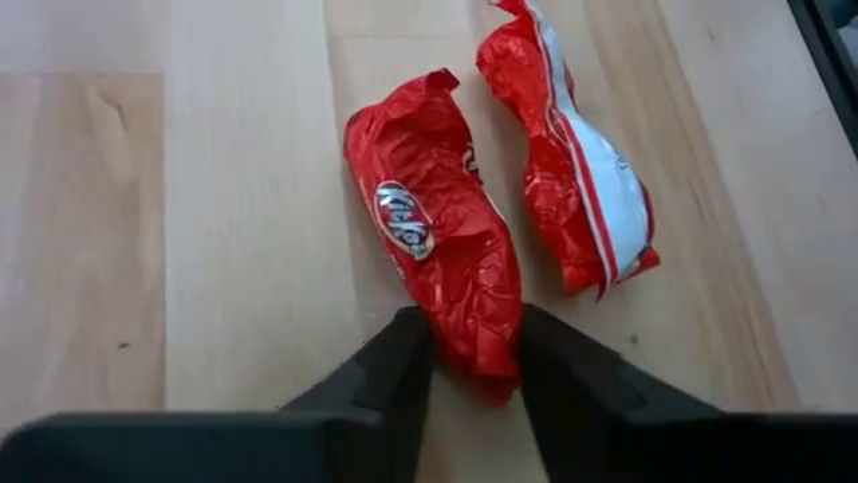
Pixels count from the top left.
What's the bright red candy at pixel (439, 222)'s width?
Roughly 1.0 in.
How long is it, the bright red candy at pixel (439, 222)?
Roughly 3.0 in.
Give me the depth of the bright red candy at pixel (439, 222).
Roughly 3.7 in.
